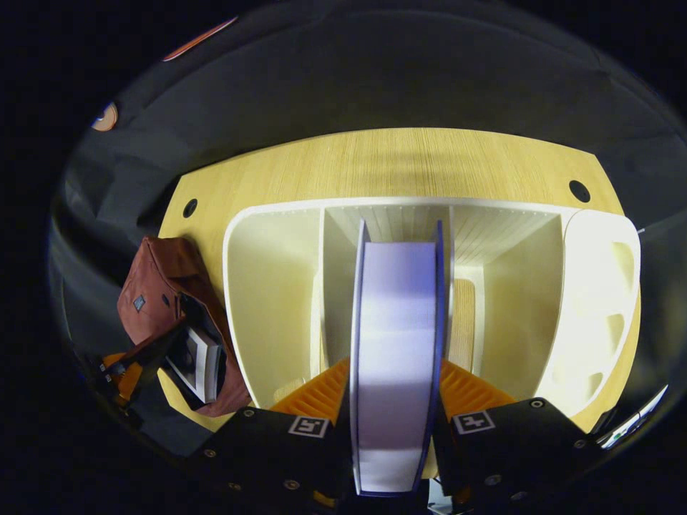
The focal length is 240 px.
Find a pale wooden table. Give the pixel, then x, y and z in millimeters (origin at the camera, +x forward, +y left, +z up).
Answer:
(389, 161), at (336, -69, 178)

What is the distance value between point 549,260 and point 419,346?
4.29 inches

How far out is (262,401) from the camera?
182mm

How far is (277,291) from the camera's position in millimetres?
247

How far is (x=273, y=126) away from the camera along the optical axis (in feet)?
1.113

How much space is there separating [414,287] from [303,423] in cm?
9.3

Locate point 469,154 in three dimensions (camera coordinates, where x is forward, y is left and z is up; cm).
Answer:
(29.8, -19.7, 19.6)

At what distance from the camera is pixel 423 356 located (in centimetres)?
10.1

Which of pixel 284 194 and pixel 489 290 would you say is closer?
pixel 489 290

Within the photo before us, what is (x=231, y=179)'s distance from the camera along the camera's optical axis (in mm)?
443

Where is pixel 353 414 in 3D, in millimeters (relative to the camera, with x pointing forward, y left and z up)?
(86, 0, -86)

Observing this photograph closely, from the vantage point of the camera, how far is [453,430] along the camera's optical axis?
0.054m

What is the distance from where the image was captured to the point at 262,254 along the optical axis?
220 mm

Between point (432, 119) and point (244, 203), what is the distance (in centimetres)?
38.1

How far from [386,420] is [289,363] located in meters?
0.193

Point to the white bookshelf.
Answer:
[597,286]

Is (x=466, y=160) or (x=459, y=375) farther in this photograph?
(x=466, y=160)

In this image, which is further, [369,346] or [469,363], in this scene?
[469,363]

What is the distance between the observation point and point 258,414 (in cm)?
6.8
